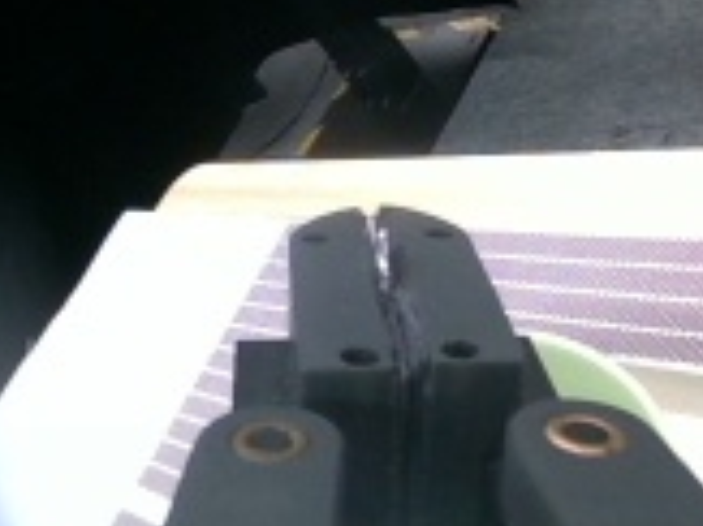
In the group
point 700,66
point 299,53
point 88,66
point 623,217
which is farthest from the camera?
point 299,53

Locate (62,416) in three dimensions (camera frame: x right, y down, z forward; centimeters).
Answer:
(-15.6, 8.2, 49.7)

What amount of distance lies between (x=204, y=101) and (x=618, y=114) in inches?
27.30

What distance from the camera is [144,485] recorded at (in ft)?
1.38

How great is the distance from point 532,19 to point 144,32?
0.69 metres

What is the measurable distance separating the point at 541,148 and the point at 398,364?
1.38m

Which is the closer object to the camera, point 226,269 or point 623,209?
point 623,209

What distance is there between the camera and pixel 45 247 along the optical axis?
1.40 metres

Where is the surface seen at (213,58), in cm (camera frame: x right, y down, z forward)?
(-24.7, -36.5, 164.0)

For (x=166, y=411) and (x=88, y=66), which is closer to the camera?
(x=166, y=411)

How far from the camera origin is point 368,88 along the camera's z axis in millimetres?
1701

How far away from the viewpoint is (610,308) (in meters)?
0.33

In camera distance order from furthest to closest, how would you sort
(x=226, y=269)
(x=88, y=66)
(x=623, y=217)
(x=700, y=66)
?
(x=88, y=66)
(x=700, y=66)
(x=226, y=269)
(x=623, y=217)

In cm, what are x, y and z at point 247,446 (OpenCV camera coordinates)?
(-0.8, 1.4, 7.2)

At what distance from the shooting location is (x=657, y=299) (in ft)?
1.06

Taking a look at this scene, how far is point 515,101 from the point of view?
1550 millimetres

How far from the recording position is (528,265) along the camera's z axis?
14.59 inches

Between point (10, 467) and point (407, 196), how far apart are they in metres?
0.26

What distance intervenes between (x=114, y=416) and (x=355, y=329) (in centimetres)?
40.5

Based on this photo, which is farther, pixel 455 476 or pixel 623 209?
pixel 623 209

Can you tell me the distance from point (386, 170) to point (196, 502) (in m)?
0.43

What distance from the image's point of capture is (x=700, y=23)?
141.3 cm

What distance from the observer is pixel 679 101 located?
52.30 inches
